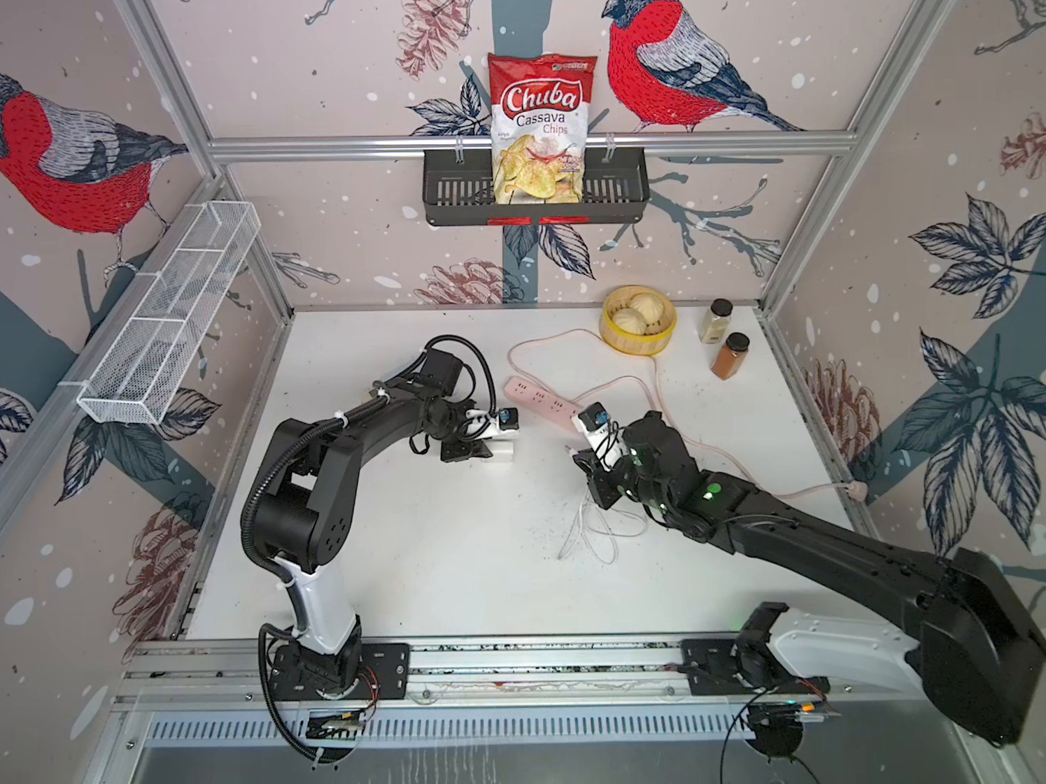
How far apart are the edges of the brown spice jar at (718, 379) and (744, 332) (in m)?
0.11
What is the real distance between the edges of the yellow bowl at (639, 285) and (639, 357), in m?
0.18
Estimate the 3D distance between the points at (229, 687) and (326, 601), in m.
0.33
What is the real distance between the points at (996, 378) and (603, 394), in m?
0.60
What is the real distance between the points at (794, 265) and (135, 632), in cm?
143.0
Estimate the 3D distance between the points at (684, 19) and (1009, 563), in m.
0.93
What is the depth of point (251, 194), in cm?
105.0
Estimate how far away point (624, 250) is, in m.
1.18
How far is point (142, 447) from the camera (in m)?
0.80
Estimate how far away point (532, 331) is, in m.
1.19
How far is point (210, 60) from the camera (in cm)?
84.9
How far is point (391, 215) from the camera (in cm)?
110.2
